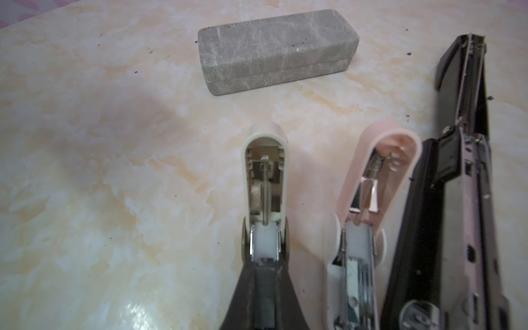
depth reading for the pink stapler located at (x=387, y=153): 8.4 cm
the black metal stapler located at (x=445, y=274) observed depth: 9.3 cm
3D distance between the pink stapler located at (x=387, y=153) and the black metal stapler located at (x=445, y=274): 6.8 cm
